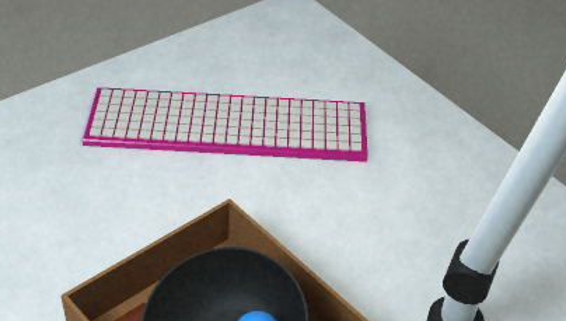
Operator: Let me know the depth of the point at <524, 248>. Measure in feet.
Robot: 4 feet.
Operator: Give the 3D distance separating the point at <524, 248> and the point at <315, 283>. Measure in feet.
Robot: 1 foot.
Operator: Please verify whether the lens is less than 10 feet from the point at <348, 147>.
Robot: Yes.
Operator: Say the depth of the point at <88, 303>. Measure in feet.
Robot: 4 feet.
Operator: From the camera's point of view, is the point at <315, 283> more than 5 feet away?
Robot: No.
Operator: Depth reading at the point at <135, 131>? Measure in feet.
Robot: 4 feet.
